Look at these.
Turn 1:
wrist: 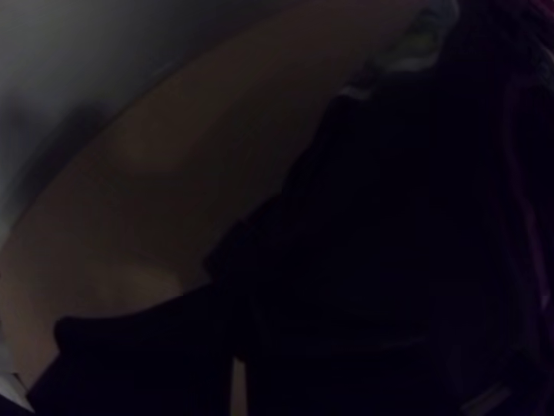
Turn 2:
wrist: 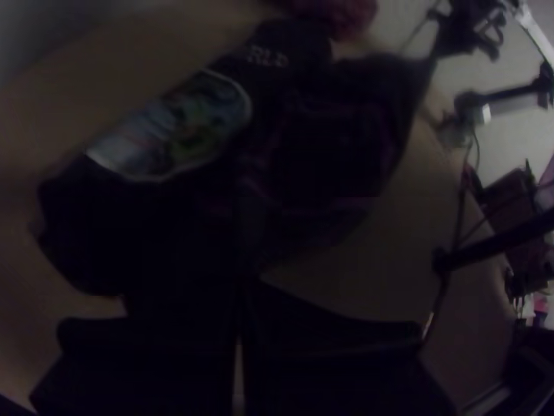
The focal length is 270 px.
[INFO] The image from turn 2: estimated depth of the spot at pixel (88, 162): 215 mm
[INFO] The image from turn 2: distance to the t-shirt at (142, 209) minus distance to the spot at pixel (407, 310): -82 mm
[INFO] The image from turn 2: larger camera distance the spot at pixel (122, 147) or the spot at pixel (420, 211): the spot at pixel (420, 211)
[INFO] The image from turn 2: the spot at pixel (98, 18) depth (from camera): 356 mm
